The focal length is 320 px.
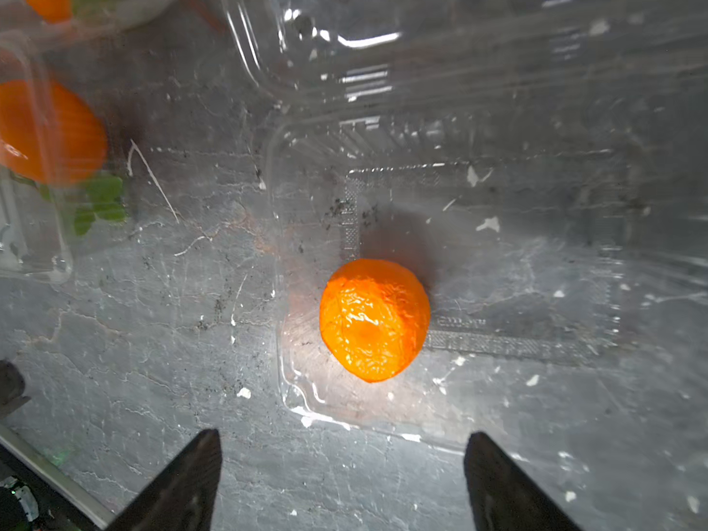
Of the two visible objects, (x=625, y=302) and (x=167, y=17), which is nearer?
(x=625, y=302)

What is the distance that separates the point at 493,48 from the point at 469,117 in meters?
0.030

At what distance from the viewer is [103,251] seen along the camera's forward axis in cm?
26.1

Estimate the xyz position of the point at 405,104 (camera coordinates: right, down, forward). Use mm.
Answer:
(27, -80, 173)

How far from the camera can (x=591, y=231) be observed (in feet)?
0.512

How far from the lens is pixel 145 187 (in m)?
0.237

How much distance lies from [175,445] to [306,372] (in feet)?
0.479

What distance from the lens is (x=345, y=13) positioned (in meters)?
0.175

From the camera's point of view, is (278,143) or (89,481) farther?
(89,481)

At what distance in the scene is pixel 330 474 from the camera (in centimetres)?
22.4

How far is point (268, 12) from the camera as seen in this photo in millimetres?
188

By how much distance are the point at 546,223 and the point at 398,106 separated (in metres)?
0.094

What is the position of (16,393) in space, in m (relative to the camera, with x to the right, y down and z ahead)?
(-0.137, 0.048, 0.128)

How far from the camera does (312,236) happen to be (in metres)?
0.201

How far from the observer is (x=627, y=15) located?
0.459 feet

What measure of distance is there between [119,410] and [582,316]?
357 millimetres

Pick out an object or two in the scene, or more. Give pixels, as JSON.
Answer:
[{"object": "open clear container", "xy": [603, 196]}]

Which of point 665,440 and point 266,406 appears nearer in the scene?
point 665,440
